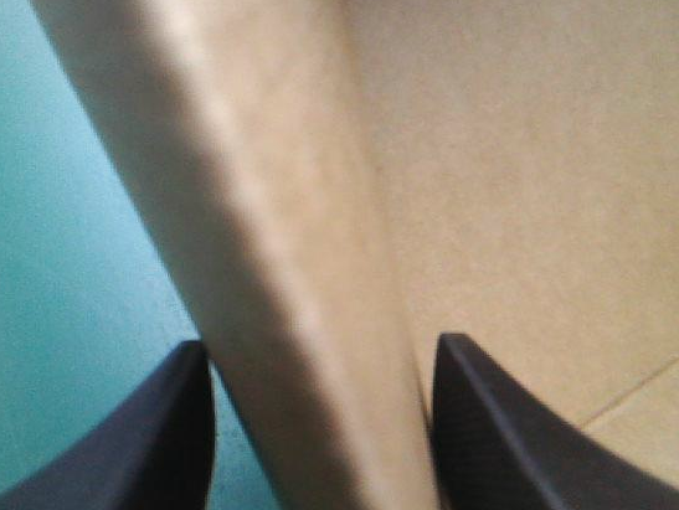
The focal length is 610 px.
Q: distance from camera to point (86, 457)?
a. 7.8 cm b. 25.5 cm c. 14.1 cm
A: a
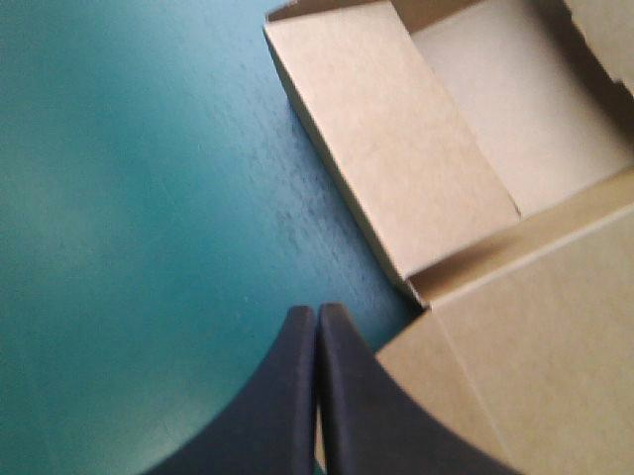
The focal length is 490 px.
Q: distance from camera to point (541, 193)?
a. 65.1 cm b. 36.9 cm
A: b
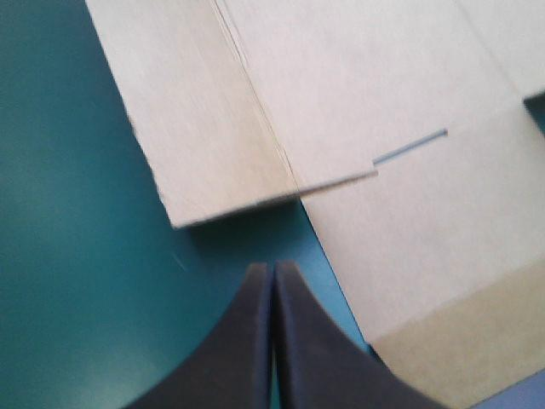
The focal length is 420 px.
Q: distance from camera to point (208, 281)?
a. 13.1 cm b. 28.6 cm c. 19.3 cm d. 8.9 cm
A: b
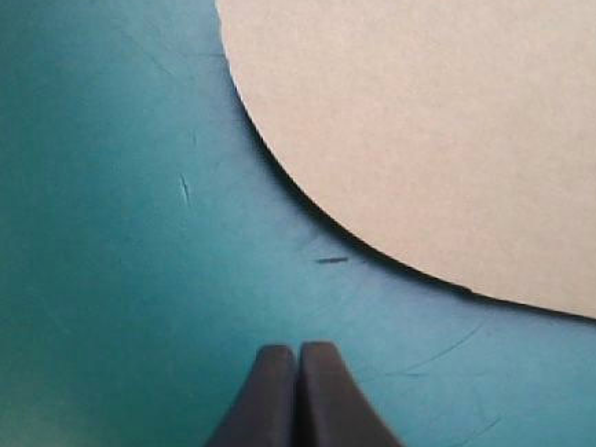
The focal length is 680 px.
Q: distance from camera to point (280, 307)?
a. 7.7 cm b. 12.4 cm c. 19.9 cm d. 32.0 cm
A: c
